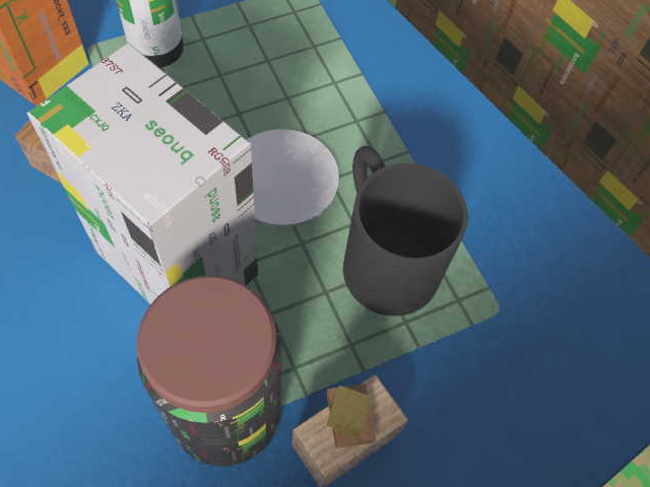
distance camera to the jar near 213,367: 334 millimetres.
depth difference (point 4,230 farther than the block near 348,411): 122 millimetres.
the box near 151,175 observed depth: 355 millimetres.
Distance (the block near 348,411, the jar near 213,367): 95 millimetres.
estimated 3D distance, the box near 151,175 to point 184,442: 155 millimetres.
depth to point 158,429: 460 millimetres.
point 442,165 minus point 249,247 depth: 102 millimetres.
